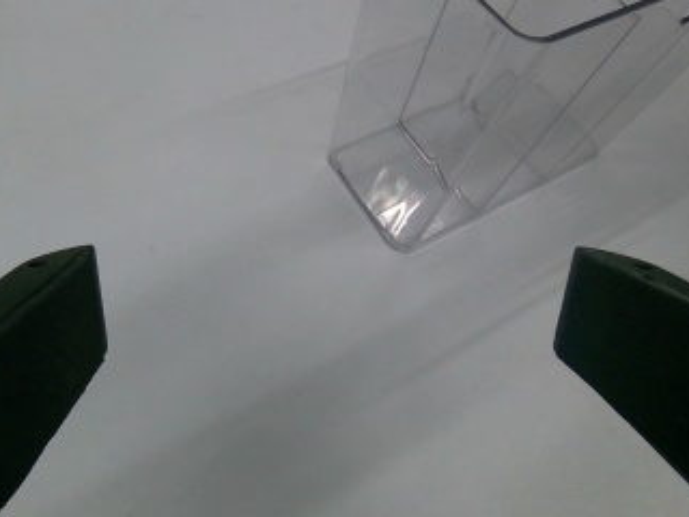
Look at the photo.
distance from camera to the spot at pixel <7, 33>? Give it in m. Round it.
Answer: 0.21 meters
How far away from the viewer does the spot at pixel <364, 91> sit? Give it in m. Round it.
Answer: 0.17 meters
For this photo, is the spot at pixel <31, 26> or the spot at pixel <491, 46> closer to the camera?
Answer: the spot at pixel <491, 46>
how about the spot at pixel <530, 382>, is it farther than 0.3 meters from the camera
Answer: no
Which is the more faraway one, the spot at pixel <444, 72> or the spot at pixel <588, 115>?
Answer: the spot at pixel <588, 115>
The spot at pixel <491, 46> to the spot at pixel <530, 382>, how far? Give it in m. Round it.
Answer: 0.12 meters
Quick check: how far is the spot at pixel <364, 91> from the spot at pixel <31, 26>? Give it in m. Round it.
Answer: 0.18 meters
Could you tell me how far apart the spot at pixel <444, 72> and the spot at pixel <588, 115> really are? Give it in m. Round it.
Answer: 0.07 meters
